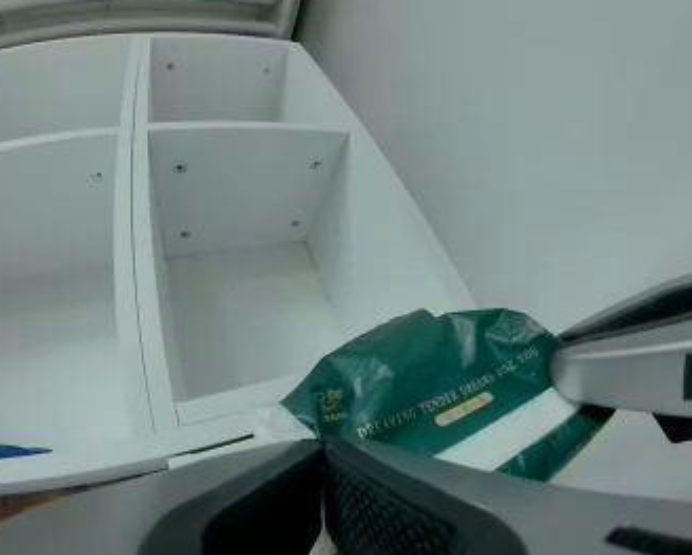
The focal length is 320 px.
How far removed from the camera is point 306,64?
0.512m

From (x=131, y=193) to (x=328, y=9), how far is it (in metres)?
1.216

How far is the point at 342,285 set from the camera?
0.501m

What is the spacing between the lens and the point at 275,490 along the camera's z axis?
0.254 feet

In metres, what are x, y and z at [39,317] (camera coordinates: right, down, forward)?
(-0.444, 0.056, 0.344)

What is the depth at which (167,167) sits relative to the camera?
1.104 feet

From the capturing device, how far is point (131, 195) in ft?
0.788

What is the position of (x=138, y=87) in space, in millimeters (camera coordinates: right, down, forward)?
(-259, -245, 323)

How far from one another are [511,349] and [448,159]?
65.5 centimetres

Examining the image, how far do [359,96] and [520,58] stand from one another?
552mm

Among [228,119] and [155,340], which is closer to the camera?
[155,340]

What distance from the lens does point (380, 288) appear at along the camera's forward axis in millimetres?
416

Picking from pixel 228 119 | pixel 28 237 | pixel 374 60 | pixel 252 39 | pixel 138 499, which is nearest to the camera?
pixel 138 499

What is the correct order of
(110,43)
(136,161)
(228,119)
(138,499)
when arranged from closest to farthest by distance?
(138,499) < (136,161) < (110,43) < (228,119)

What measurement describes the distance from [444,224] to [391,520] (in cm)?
73.8

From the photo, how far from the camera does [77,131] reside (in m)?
0.257

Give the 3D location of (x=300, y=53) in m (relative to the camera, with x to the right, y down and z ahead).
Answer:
(-0.081, -0.428, 0.534)

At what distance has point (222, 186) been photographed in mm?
400

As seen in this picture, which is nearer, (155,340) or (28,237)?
(155,340)

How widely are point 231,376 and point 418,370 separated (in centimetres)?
35.4

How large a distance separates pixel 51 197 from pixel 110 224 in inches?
3.46

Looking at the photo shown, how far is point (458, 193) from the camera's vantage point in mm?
695

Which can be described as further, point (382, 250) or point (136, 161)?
point (382, 250)
